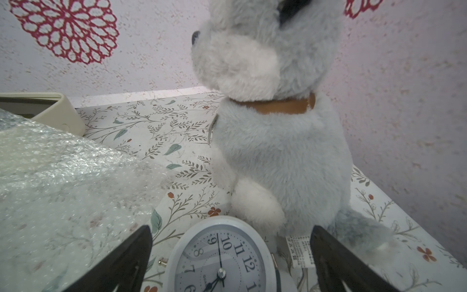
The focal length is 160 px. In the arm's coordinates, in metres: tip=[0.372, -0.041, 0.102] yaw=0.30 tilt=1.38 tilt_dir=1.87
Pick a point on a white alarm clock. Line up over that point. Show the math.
White alarm clock: at (220, 260)
Where the gripper would land: (233, 270)
Error right in the picture ≈ -0.011 m
Error up in the picture ≈ 0.005 m
Picture right, in the arm's axes = (cos(yaw), sin(yaw)) = (cos(0.30), sin(0.30)) = (0.955, 0.296)
Picture up, in the arm's axes = (-sin(yaw), cos(yaw)) = (-0.296, 0.955)
Move = error right · picture right + error up · picture up = -0.011 · (0.955, 0.296) + 0.005 · (-0.296, 0.955) = (-0.012, 0.002) m
Target = tip + move = (0.372, -0.041) + (-0.012, 0.002) = (0.360, -0.039) m
Distance to move = √((-0.012)² + 0.002²) = 0.012 m
Lined up to begin with (within 0.02 m)? 0.012 < 0.02, so yes
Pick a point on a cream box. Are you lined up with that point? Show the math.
Cream box: at (58, 111)
Where the gripper would land: (233, 270)
Error right in the picture ≈ -0.271 m
Error up in the picture ≈ 0.180 m
Picture right, in the arm's axes = (cos(yaw), sin(yaw)) = (cos(0.30), sin(0.30)) = (0.955, 0.296)
Picture up, in the arm's axes = (-sin(yaw), cos(yaw)) = (-0.296, 0.955)
Move = error right · picture right + error up · picture up = -0.271 · (0.955, 0.296) + 0.180 · (-0.296, 0.955) = (-0.312, 0.092) m
Target = tip + move = (0.372, -0.041) + (-0.312, 0.092) = (0.060, 0.051) m
Distance to move = √((-0.312)² + 0.092²) = 0.325 m
Lined up (within 0.02 m)? 0.325 ≥ 0.02, so no
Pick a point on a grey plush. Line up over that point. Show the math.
Grey plush: at (278, 151)
Where the gripper would land: (233, 270)
Error right in the picture ≈ 0.036 m
Error up in the picture ≈ 0.054 m
Picture right, in the arm's axes = (cos(yaw), sin(yaw)) = (cos(0.30), sin(0.30)) = (0.955, 0.296)
Picture up, in the arm's axes = (-sin(yaw), cos(yaw)) = (-0.296, 0.955)
Move = error right · picture right + error up · picture up = 0.036 · (0.955, 0.296) + 0.054 · (-0.296, 0.955) = (0.018, 0.062) m
Target = tip + move = (0.372, -0.041) + (0.018, 0.062) = (0.390, 0.021) m
Distance to move = √(0.018² + 0.062²) = 0.065 m
Lined up to begin with (within 0.02 m)? 0.065 ≥ 0.02, so no
